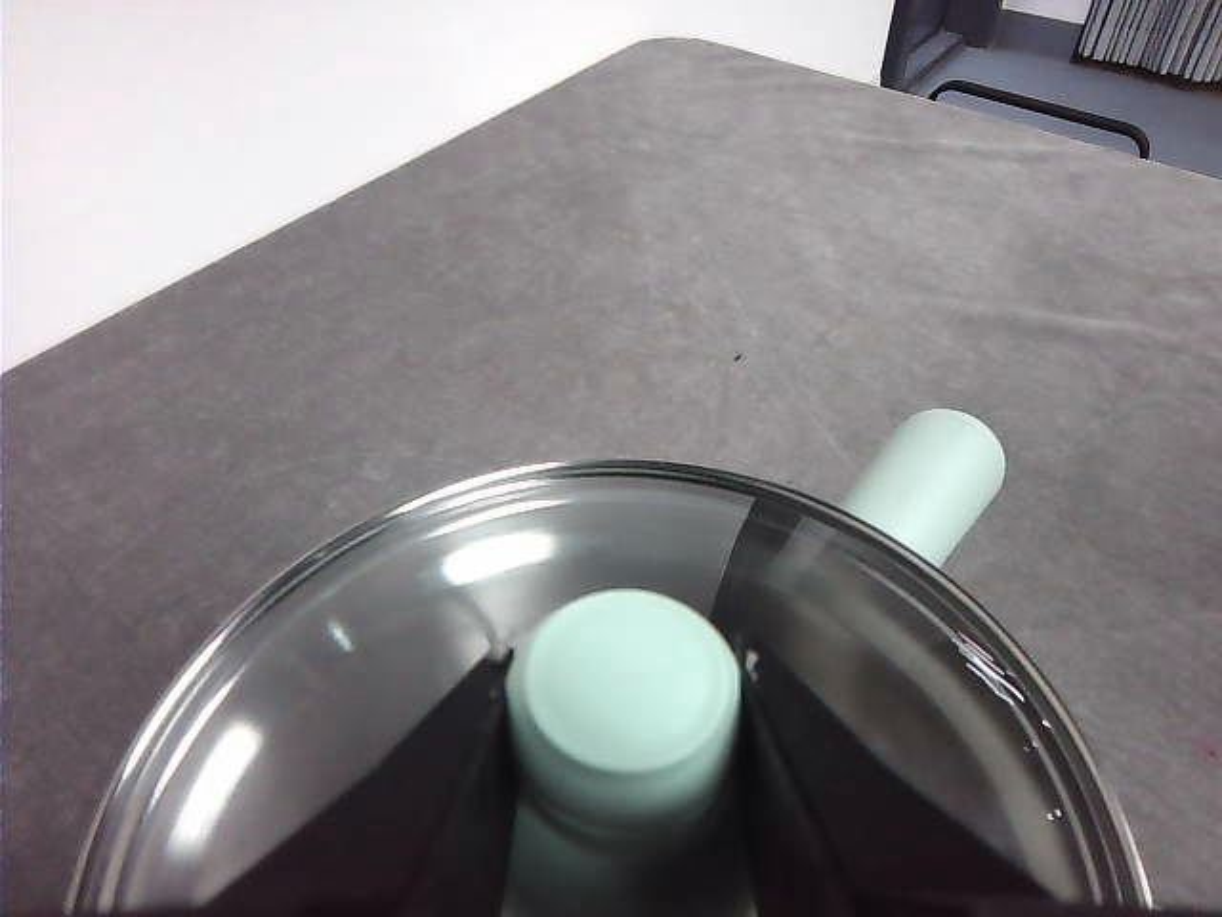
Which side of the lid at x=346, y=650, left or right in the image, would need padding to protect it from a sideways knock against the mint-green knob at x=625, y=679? right
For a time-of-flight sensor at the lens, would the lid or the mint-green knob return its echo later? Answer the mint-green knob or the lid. the lid
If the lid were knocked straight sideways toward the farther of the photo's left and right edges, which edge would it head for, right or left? right
